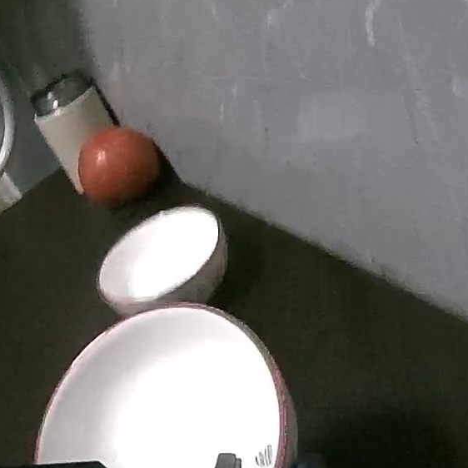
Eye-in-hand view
Operator: Is the red ball located at [117, 161] too wide for fingers limited to a 17 centimetres opening? Return JSON.
Robot: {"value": false}
Operator: the spot where the white canister located at [71, 109] is: what camera-relative move (left/right, up/down, forward/back) gets the red ball located at [117, 161] there? [centimeters] Roughly is fine. Positive means right and down and forward. Return JSON.
Robot: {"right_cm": -6, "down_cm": -6, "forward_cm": 3}
